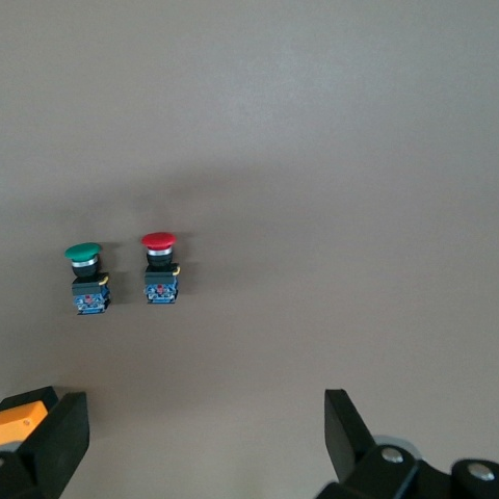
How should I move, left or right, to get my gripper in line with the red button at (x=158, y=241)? left
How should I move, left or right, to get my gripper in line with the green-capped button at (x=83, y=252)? left
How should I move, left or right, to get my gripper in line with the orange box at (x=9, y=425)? left
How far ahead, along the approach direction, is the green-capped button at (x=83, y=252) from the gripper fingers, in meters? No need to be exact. 0.29
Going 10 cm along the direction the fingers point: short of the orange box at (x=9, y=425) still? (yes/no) Yes
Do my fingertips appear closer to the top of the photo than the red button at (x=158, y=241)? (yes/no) No
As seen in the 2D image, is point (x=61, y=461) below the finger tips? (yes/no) Yes
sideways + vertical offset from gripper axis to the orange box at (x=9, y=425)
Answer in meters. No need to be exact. left 0.25; down 0.18
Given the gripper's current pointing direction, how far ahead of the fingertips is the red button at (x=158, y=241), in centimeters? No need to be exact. 29
